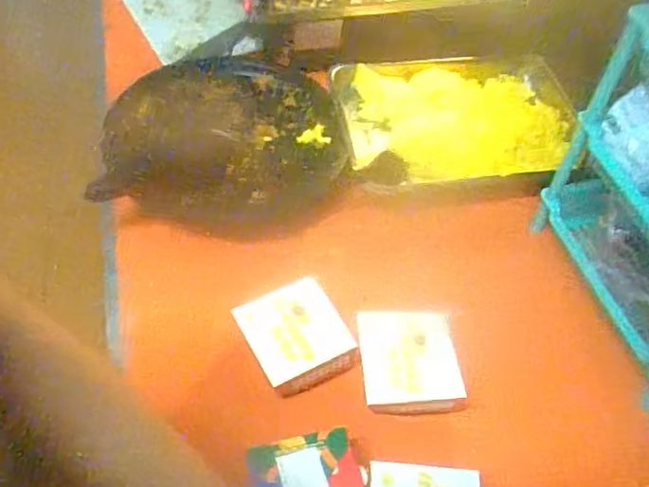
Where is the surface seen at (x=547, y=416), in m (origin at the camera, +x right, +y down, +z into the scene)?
(0.278, 0.216, 0.728)

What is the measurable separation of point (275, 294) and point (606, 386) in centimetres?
42.8

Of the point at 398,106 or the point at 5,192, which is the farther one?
the point at 398,106

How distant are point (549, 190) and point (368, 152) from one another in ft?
0.881

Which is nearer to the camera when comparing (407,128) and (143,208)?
(143,208)

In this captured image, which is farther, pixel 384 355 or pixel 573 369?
pixel 573 369

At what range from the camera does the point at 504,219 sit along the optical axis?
32.26 inches

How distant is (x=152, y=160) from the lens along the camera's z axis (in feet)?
2.755

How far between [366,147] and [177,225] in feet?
1.018

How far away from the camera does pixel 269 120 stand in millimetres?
898

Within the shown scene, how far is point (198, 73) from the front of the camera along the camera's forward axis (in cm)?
96.3

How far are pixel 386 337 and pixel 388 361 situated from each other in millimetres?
26

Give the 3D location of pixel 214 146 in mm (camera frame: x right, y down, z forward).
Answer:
(-162, -143, 859)

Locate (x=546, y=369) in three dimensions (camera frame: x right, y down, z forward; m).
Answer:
(0.287, 0.164, 0.753)

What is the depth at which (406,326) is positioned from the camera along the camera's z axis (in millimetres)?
640

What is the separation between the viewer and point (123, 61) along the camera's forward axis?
114.1 centimetres

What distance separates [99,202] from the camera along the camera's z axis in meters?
0.797

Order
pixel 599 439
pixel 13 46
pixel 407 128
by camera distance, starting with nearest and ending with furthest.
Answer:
1. pixel 599 439
2. pixel 13 46
3. pixel 407 128

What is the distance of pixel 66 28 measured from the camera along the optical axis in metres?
0.825

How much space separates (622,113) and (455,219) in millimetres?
258

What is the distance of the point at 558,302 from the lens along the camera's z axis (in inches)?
30.84

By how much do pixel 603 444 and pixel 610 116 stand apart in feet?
1.266

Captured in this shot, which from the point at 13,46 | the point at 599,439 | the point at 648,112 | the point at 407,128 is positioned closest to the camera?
the point at 648,112
